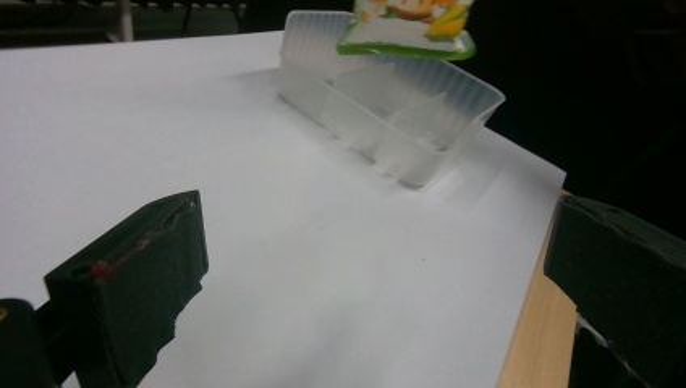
Question: Estimate the camera's range to the surface at 295,275. [inches] Tell me briefly.
Answer: Somewhere near 9.5 inches.

Question: In this image, which is closer: the surface at 114,188 or the surface at 188,351? Tell me briefly.
Answer: Going with the surface at 188,351.

Question: I need to know which is nearer the camera, the surface at 601,316 or the surface at 355,185. Tell me briefly.
Answer: I'd say the surface at 601,316.

Question: From the surface at 188,351, how far is the surface at 114,188, in inches? Tell me briefly.
Answer: Looks like 5.4 inches.

